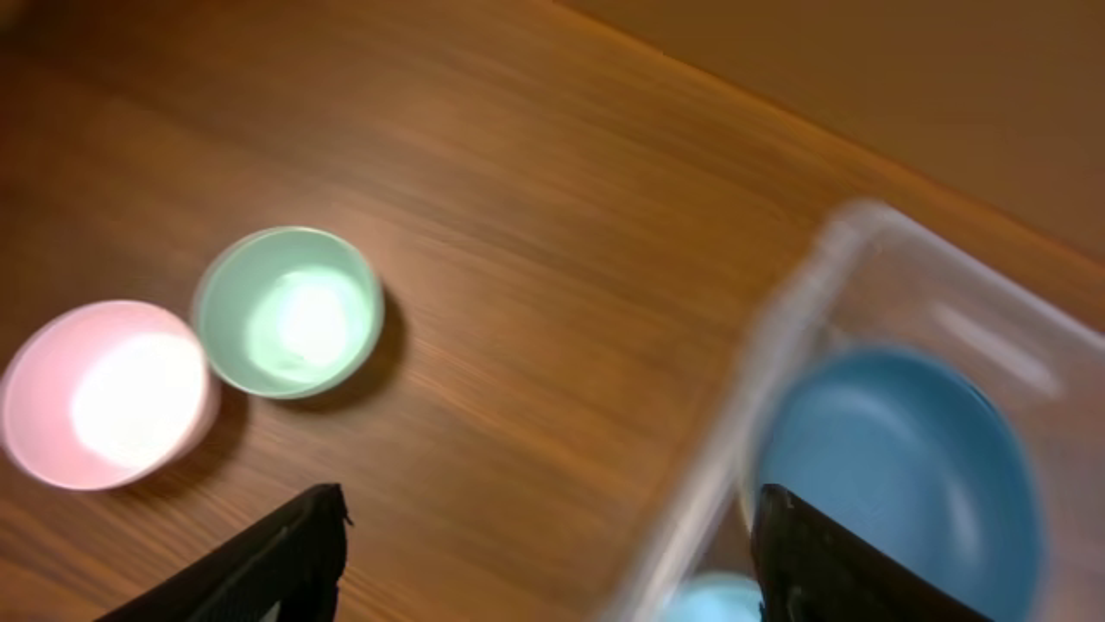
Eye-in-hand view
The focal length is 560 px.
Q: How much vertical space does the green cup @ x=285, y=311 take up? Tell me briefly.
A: I'd say 0.035 metres.
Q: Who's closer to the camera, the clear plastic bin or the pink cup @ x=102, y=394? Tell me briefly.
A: Looks like the pink cup.
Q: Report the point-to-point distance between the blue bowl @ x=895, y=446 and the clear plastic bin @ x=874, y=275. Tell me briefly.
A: Roughly 0.150 metres in a straight line.
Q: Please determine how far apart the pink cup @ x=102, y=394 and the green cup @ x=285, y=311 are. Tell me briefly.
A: Just about 0.132 metres.
